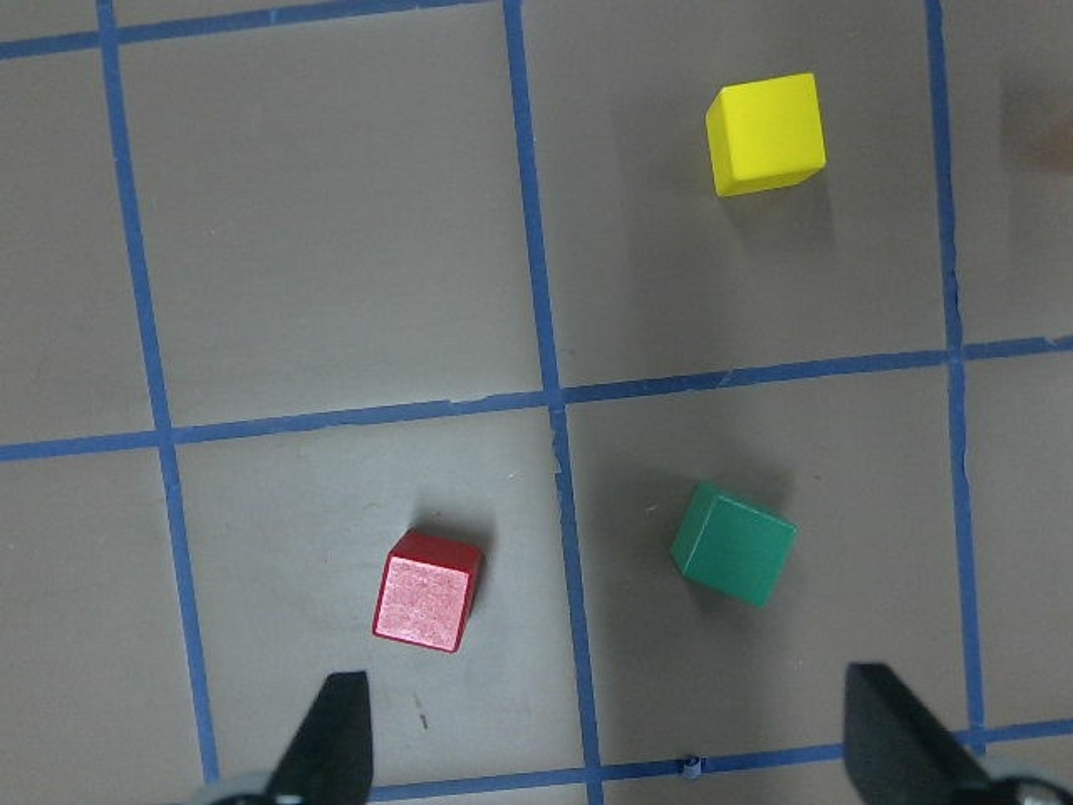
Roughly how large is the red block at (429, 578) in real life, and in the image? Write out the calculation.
Physical span ≈ 6.2 cm
Endpoints: (415, 643), (439, 538)
Span in pixels = √((439 - 415)² + (643 - 538)²) = 108 px
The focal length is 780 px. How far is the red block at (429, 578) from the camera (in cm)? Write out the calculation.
Depth = focal length · physical span / span in pixels = 780 · 6.2 / 108 = 44.8 cm
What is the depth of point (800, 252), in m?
0.461
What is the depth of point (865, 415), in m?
0.469
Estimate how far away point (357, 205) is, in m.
0.463
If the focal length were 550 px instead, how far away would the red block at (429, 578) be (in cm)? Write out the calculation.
Depth = focal length · physical span / span in pixels = 550 · 6.2 / 108 = 31.6 cm
